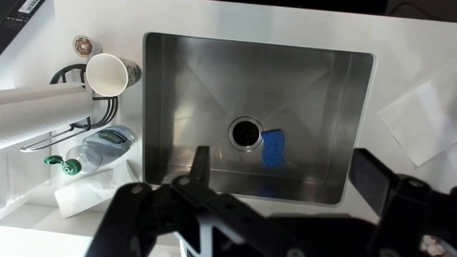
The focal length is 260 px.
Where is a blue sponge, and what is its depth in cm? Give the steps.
Position in the image: (273, 148)
Edges: (272, 130), (274, 166)
Apparent size = √((274 − 272)² + (166 − 130)²) = 36 px
Real size ≈ 12.4 cm
Depth = focal length × real size ÷ apparent size = 260 × 12.4 ÷ 36 = 89.6 cm
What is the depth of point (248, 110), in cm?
83.4
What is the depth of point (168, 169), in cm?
89.9
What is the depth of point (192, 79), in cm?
81.8
